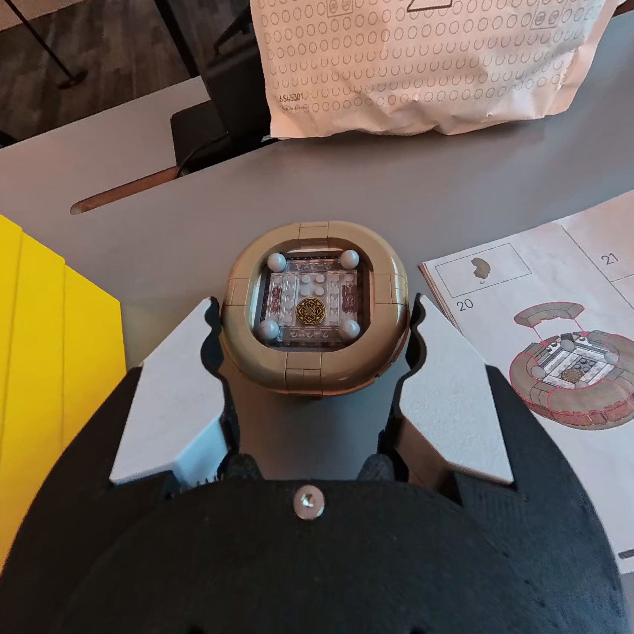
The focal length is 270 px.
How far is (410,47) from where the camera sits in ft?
0.604

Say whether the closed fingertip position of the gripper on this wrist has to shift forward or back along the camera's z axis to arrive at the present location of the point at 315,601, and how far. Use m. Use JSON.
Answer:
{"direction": "back", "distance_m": 0.113}

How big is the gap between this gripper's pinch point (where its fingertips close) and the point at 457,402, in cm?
9.6

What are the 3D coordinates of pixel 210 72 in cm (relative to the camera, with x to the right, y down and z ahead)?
(-9.1, -20.8, 22.7)

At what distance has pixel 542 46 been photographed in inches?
7.21

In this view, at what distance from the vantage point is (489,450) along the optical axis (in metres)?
0.062

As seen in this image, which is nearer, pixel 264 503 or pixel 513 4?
pixel 264 503

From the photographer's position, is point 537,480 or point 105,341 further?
point 105,341

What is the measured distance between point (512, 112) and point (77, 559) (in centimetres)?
32.7

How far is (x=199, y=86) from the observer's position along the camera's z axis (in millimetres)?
330

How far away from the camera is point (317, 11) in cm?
18.4

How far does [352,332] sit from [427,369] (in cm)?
4.5

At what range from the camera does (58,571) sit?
4.5 cm

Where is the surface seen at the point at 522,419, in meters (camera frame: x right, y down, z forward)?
(0.053, 0.027, 0.069)

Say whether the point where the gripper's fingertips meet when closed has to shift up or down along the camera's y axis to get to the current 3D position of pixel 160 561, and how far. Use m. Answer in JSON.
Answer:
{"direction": "down", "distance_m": 0.054}

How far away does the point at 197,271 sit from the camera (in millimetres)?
218

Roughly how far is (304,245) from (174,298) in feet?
0.408

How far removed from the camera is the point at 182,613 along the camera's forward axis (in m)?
0.038

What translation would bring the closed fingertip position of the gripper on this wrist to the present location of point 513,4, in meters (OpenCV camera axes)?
(0.126, -0.184, 0.017)

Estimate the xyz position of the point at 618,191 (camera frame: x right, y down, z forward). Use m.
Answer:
(0.213, -0.089, 0.188)

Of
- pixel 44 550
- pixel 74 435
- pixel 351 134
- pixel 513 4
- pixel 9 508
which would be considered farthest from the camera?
pixel 351 134

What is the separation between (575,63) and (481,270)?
17.5cm

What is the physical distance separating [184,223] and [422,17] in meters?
0.231

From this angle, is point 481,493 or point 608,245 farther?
point 608,245

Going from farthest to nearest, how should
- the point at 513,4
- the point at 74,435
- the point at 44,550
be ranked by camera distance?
the point at 513,4 → the point at 74,435 → the point at 44,550

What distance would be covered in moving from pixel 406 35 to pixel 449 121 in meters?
0.068

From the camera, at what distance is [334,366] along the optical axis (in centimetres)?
11.8
